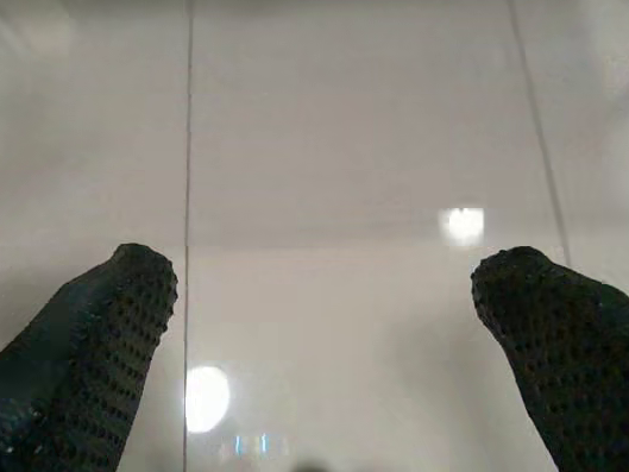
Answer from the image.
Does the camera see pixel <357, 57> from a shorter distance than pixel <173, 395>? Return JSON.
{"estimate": false}
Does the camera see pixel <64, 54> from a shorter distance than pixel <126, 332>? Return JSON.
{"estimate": false}
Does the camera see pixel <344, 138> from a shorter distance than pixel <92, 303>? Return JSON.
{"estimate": false}
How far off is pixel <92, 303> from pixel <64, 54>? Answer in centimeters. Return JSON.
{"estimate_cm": 89.3}
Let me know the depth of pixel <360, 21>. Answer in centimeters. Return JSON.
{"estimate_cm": 83.4}
